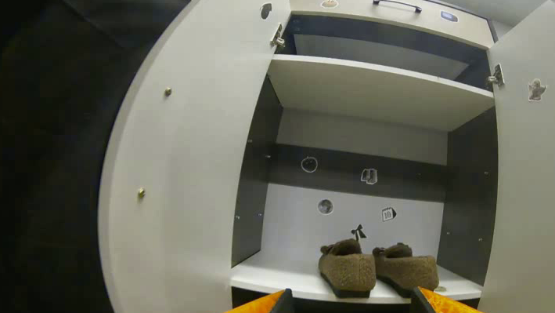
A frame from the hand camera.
Prompt: Is the surface at 149,157 more distant from the camera than 0.1 m? Yes or no?
Response: Yes.

Prompt: Say the depth of the surface at 500,240. (Unit: m)
Response: 0.285 m.

Prompt: What distance is the surface at 351,153 from the camera at (m)?
Response: 0.633 m.

Prompt: Tell me the distance between the surface at 334,299 and the surface at 189,110. (Unit: m)
Response: 0.362 m.

Prompt: Distance between the surface at 149,157 and the surface at 197,73 please
(Unit: m)
Response: 0.110 m.

Prompt: Which one is closer up, the surface at 189,110 or the surface at 508,57?
Response: The surface at 189,110.

Prompt: What's the front-to-back distance from the surface at 197,73 to the surface at 334,299, relative to the camera (m)?
Response: 0.088 m.

